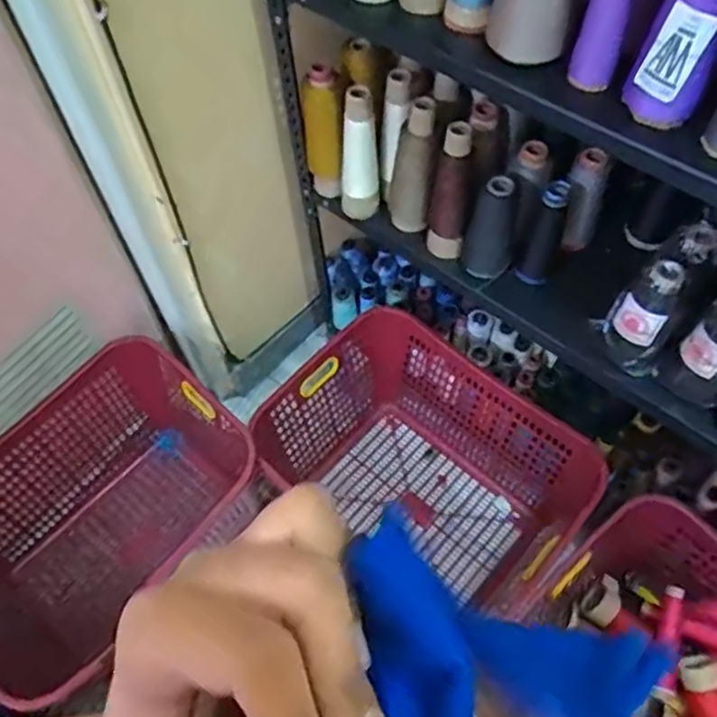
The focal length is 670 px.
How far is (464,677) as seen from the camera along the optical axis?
0.552 ft

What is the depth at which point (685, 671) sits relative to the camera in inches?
41.53

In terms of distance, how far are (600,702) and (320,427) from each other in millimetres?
1136

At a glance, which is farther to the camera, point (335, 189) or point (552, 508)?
point (552, 508)

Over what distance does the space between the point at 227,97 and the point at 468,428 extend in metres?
0.76

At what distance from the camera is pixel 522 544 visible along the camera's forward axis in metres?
1.31

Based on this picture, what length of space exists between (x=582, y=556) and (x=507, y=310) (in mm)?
416

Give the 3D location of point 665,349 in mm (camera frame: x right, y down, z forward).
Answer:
(432, -13, 948)

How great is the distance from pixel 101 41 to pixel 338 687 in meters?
0.87

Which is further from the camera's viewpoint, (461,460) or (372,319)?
(461,460)

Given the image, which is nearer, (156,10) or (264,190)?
(156,10)

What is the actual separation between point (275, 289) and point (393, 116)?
52.9 centimetres

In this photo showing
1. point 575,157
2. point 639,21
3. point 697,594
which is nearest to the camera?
point 639,21

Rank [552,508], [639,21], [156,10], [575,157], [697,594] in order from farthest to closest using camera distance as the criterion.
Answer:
[552,508] → [697,594] → [575,157] → [156,10] → [639,21]

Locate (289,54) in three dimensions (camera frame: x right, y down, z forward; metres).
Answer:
(-0.101, -0.446, 0.988)

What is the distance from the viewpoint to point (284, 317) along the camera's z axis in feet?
4.96

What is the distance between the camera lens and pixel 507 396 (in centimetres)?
127.7

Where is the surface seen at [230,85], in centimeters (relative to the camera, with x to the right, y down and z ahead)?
(-20.3, -43.5, 107.2)

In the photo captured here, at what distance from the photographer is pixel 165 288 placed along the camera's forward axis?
1263 millimetres

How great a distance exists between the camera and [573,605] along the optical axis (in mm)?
1169

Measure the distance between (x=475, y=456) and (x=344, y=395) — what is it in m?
0.30

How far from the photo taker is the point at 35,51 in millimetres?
887

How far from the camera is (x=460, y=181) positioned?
992 millimetres
